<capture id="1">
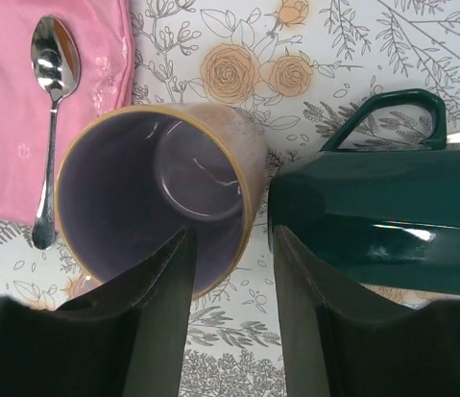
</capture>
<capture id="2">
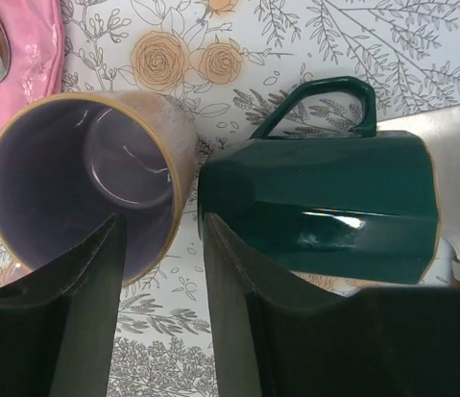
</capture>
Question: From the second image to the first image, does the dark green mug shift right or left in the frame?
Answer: Right.

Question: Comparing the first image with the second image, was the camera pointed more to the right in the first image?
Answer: No.

